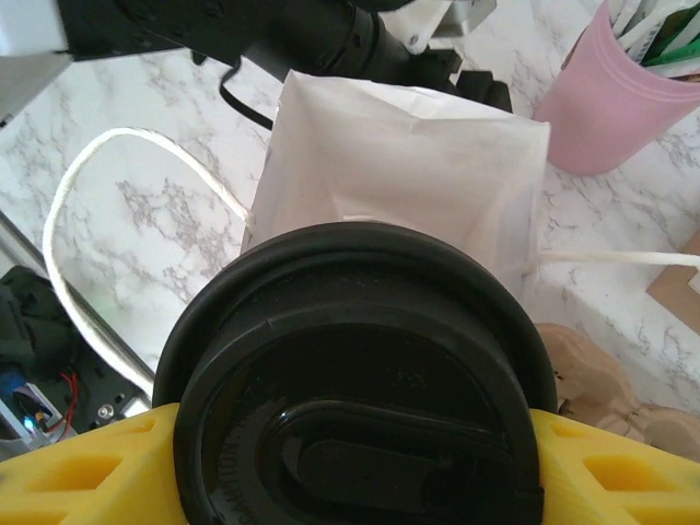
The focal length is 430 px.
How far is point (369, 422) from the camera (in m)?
0.076
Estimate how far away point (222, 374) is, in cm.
7.4
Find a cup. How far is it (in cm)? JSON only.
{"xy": [606, 106], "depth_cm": 34.3}
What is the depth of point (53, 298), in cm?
44.9
